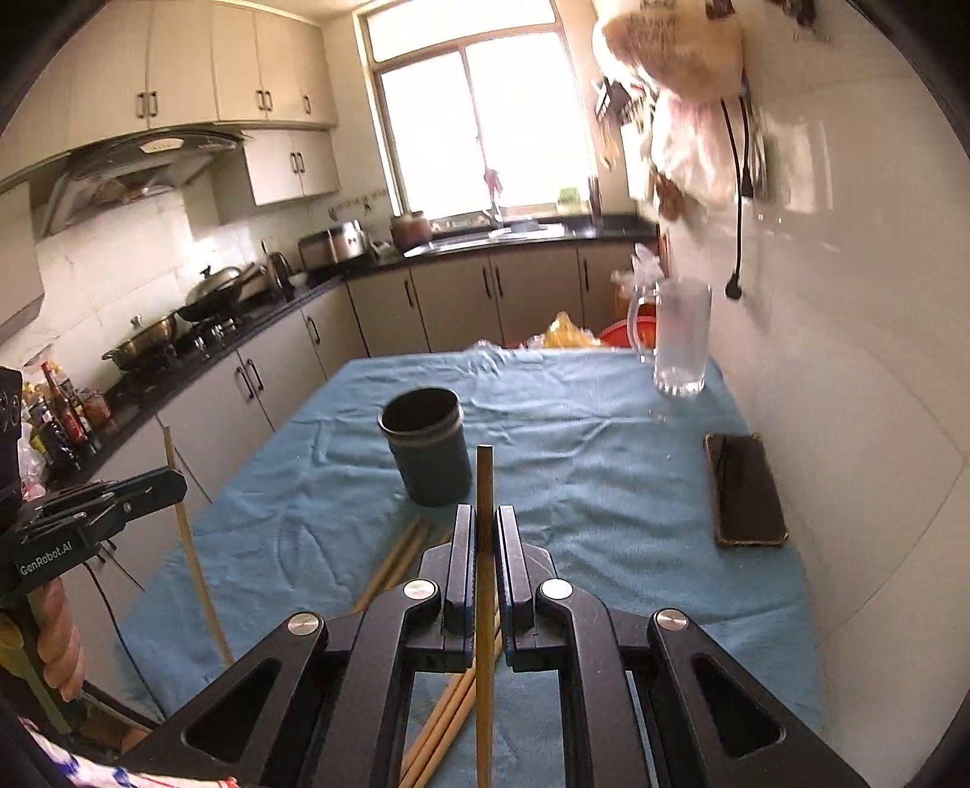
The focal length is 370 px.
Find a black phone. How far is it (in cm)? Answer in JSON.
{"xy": [749, 515], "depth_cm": 27.9}
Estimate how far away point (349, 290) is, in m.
1.683
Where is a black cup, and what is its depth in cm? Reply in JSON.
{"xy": [412, 439], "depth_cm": 33.1}
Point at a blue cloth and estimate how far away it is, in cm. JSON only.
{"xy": [601, 469], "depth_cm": 38.6}
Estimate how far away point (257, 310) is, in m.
1.406
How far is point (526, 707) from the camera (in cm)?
19.9
